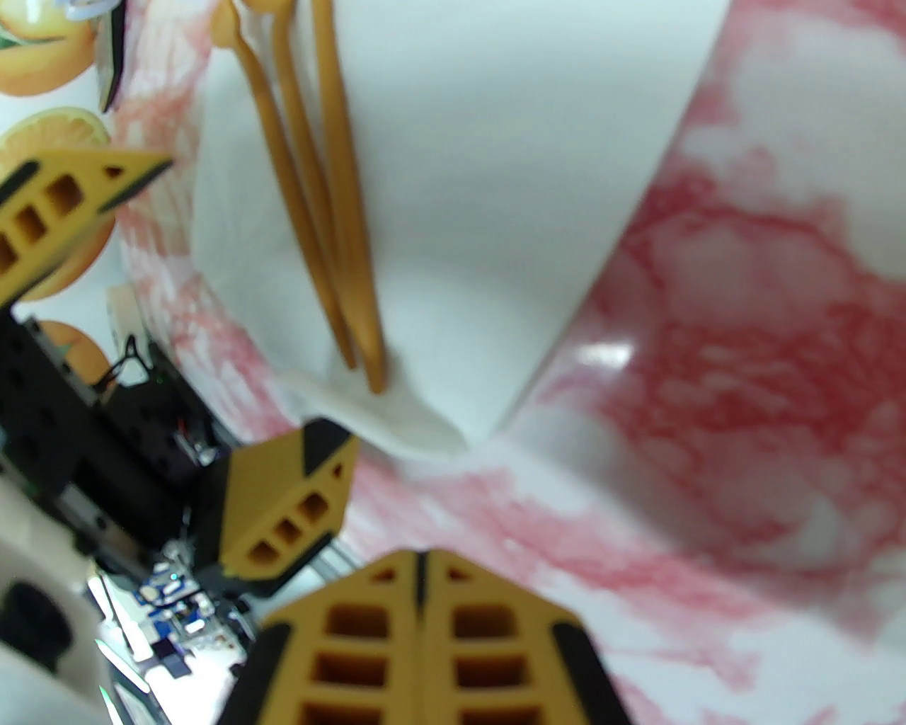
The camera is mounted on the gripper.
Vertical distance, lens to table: 0.083m
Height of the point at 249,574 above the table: 0.062m
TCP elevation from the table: 0.038m
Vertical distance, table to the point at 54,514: 0.116m
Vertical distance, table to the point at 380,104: 0.000m
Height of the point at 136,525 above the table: 0.090m
